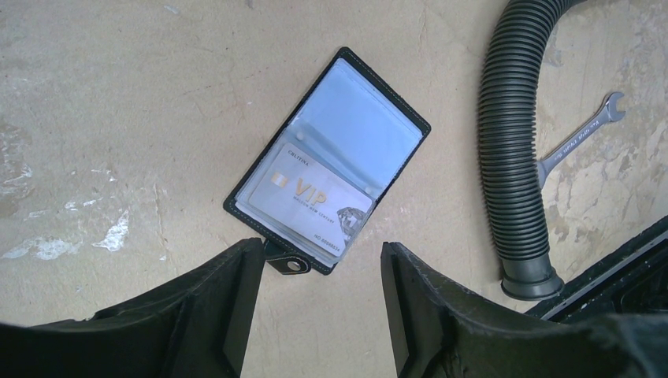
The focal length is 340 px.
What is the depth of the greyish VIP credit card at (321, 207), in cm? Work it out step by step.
Physical size: about 8.7 cm
Opposite edges: (267, 171), (357, 231)
Size in the image = sqrt((357 - 267)^2 + (231 - 171)^2) = 108 px
Depth = focal length * physical size / size in the image = 340 * 8.7 / 108 = 27.4 cm
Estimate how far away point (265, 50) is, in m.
0.255
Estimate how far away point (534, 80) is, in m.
0.293
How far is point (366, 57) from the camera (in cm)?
28.2
